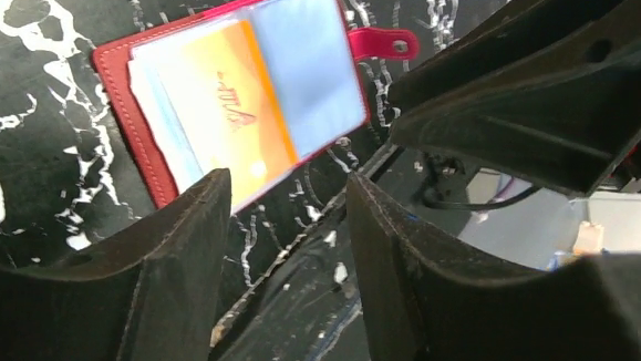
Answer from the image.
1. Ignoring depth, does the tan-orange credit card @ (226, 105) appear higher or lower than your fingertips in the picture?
Higher.
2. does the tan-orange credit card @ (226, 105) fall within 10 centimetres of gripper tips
Yep.
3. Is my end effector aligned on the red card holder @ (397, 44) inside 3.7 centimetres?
Nope.
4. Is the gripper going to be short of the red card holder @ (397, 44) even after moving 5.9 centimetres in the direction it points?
Yep.
